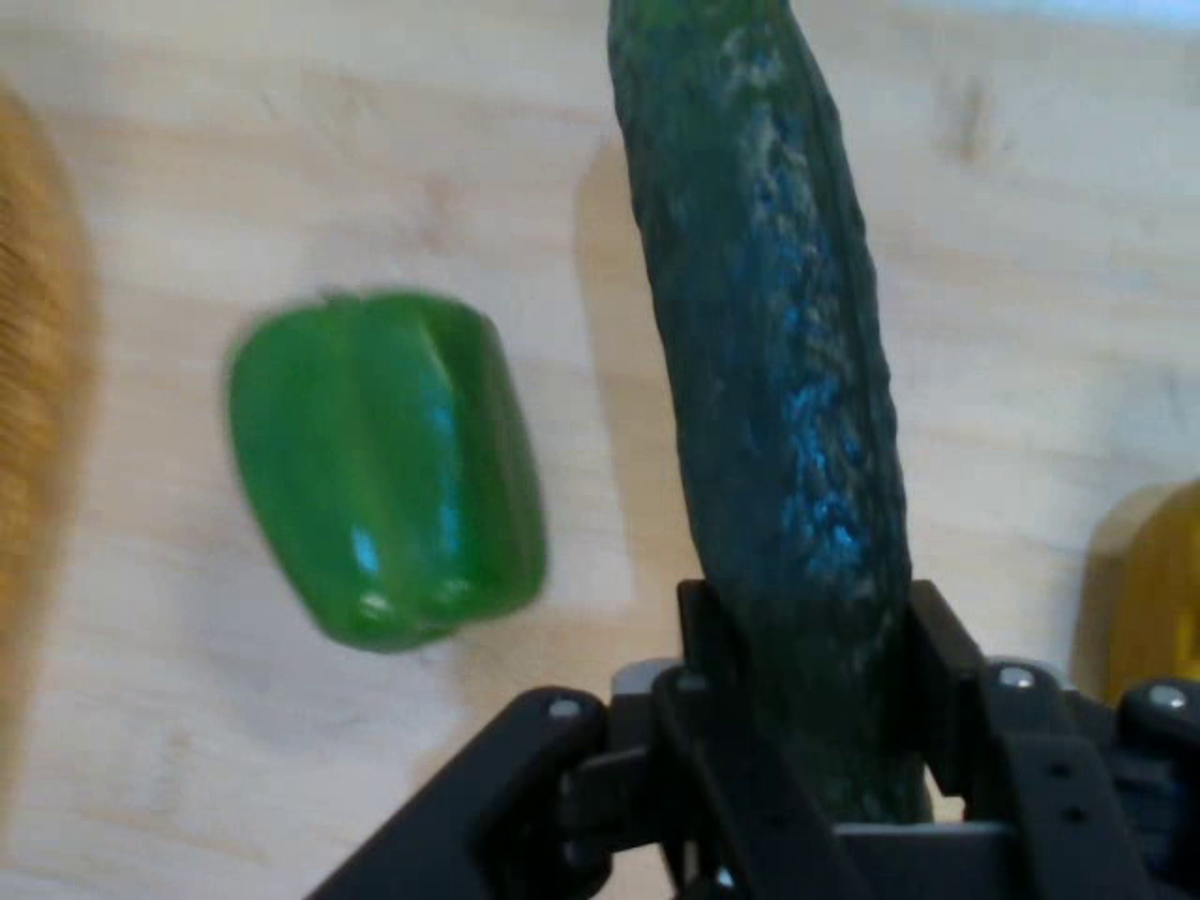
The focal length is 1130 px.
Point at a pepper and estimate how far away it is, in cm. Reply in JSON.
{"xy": [383, 471], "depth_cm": 25.0}
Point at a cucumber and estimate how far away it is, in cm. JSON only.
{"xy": [777, 413], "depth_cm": 15.8}
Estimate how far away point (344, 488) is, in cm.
25.0
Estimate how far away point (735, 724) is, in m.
0.122
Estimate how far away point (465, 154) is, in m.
0.318
